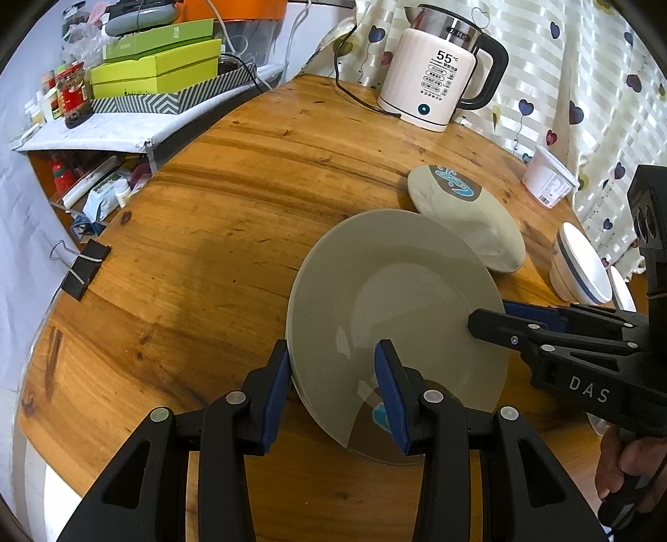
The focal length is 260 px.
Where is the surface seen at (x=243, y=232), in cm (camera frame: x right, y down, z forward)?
(-6.7, -2.9, 18.4)

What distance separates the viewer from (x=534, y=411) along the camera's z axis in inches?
5.74

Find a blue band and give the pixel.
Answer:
(575, 272)

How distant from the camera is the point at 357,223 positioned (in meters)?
0.148

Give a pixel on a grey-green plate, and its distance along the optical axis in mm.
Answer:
(393, 302), 155 mm

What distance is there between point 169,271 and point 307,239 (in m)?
0.103

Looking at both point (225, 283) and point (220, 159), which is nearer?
point (225, 283)

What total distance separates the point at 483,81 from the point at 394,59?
235 millimetres

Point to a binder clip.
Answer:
(80, 268)

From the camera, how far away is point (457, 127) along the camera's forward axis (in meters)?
0.480

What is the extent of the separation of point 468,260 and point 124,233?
0.265 metres

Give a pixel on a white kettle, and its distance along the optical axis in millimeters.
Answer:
[440,76], 316 millimeters

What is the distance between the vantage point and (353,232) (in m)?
0.147

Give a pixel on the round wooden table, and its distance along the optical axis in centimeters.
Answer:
(231, 234), 18.1 centimeters

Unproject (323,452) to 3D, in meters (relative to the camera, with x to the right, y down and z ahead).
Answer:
(-0.005, 0.096, 0.115)

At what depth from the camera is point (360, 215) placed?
0.486ft

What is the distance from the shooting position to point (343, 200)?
0.226 meters

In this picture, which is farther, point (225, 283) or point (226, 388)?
point (225, 283)

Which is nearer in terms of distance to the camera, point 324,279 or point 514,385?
point 324,279

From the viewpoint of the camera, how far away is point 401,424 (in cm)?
6.8

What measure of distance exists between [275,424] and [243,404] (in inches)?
0.56

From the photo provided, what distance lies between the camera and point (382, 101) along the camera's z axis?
409 millimetres

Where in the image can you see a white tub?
(548, 178)
